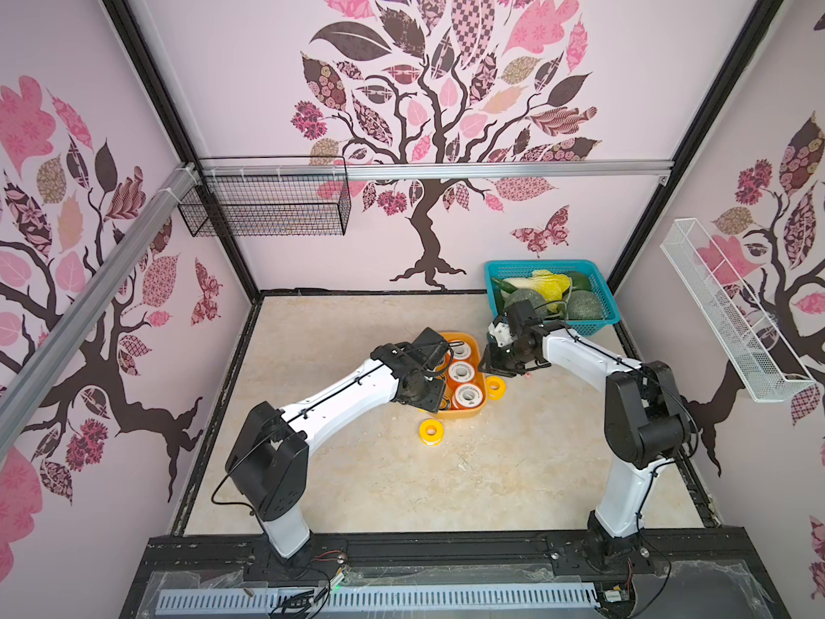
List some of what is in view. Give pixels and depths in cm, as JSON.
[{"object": "white slotted cable duct", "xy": [491, 595], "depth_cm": 71.8}, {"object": "teal plastic basket", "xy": [505, 270], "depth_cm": 119.3}, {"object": "black base rail", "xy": [638, 572], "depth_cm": 73.1}]
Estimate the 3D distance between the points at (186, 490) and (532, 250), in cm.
114.5
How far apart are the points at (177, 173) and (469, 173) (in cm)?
69.5
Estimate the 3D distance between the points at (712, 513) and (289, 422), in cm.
95.9
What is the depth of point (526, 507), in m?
0.821
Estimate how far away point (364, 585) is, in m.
0.726
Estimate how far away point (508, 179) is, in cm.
100.3
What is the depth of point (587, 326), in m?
1.055
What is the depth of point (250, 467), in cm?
47.6
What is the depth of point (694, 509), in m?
0.814
